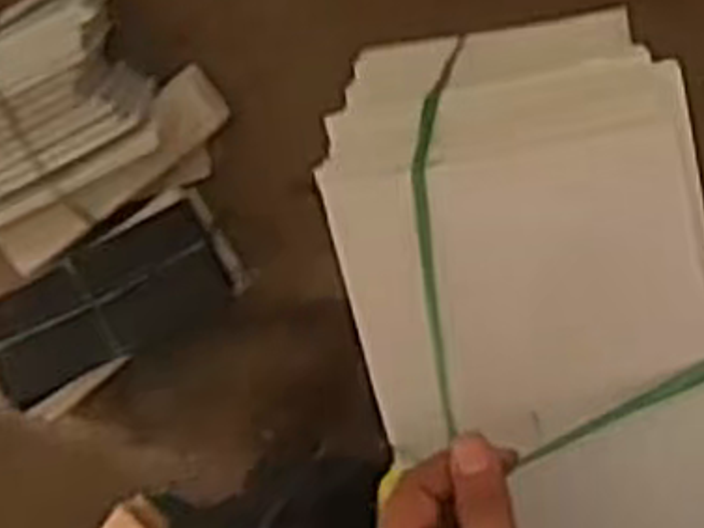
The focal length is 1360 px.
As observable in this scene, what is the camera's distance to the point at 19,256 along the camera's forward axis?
5.022 ft

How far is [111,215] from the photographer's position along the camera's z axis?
4.984 ft

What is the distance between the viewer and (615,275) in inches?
23.16

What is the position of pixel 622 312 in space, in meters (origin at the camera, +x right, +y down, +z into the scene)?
(0.119, 0.022, 0.589)

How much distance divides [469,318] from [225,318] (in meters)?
0.946

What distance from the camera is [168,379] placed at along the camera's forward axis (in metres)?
1.565

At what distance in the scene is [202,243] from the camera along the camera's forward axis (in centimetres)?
150.3

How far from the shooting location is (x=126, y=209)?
152.5 centimetres

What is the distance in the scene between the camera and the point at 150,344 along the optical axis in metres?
1.552

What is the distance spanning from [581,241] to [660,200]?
0.132 ft

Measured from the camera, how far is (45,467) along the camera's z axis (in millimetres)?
1607

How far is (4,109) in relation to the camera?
4.862 feet

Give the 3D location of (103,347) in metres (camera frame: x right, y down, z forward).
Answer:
(-0.269, 0.090, 1.544)

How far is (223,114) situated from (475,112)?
960mm

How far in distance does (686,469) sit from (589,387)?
5.8 centimetres

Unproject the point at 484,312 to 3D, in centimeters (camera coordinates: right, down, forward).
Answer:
(6.0, 2.2, 61.0)

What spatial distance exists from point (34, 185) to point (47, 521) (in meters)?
0.397
